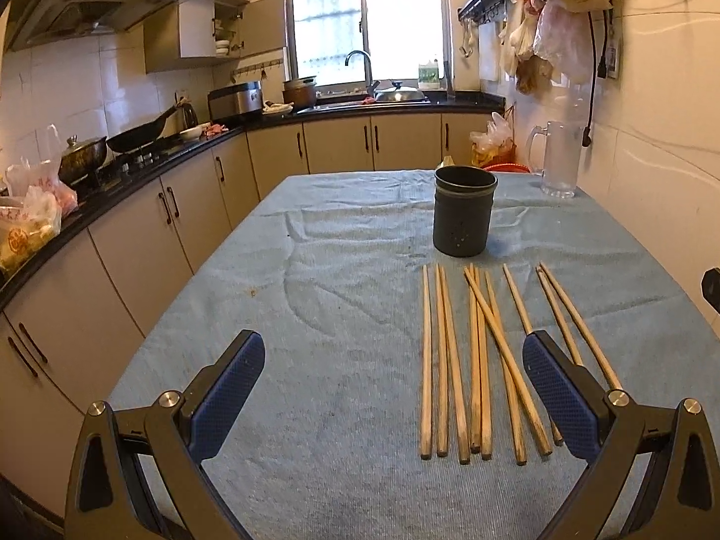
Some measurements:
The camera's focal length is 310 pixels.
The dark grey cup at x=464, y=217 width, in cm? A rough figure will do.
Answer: about 7cm
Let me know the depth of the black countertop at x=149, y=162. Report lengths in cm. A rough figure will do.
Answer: about 94cm
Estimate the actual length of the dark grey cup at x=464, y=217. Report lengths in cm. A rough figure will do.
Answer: about 13cm
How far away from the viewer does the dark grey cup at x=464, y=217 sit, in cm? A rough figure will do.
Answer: about 36cm
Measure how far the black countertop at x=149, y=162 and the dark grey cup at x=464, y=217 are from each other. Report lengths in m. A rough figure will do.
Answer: about 1.29m
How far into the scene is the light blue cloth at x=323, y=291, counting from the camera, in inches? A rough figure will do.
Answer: about 13in
